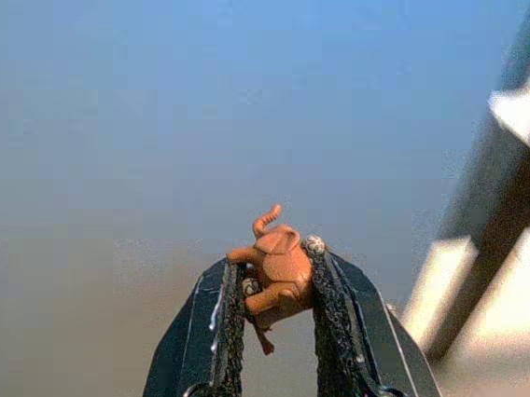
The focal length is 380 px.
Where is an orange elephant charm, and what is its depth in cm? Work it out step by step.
Position in the image: (281, 265)
Opposite edges: (239, 249), (307, 308)
Span in the image = sqrt((307 - 239)**2 + (308 - 249)**2) = 90 px
Actual span ~ 2.4 cm
Distance = focal length * actual span / span in the image = 380 * 2.4 / 90 = 10.1 cm
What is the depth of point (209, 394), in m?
0.067
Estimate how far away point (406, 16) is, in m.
0.191
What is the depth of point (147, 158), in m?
0.242
